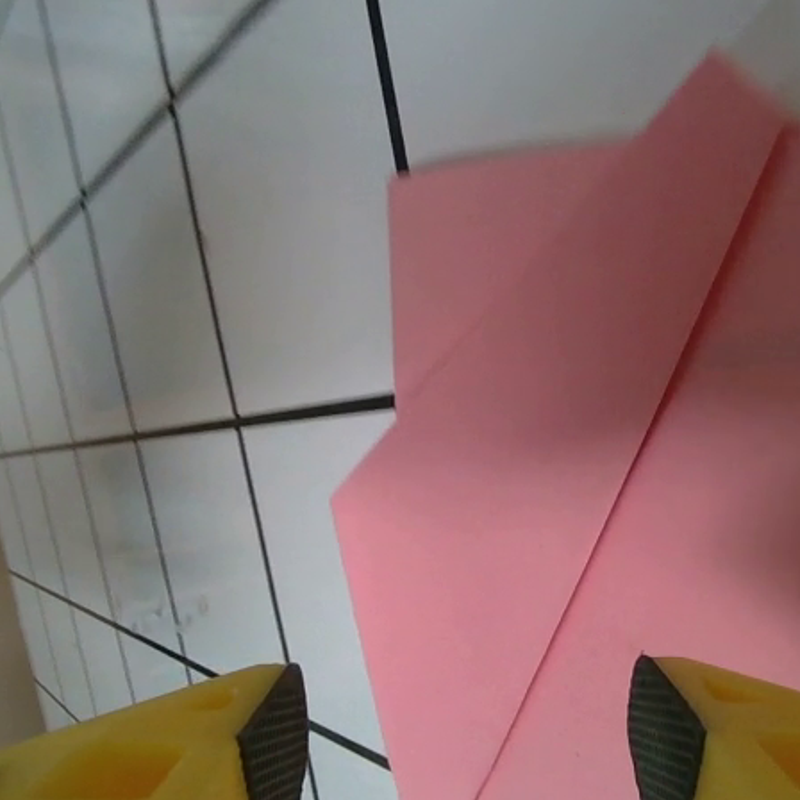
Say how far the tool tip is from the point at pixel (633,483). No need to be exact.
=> 2 inches
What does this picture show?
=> It shows a gripper with two yellow fingers held open above overlapping pink sheets on a white tiled surface.
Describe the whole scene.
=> Flat pink sheets, which look like paper or cloth, overlap on a white tiled surface with dark lines between the tiles. Two yellow gripper fingers with dark ribbed pads reach in from the bottom corners. Part of the pink material is in shadow, and the edges of the view are blurry.
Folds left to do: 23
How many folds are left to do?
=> 23 folds
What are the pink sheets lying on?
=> A white tiled surface
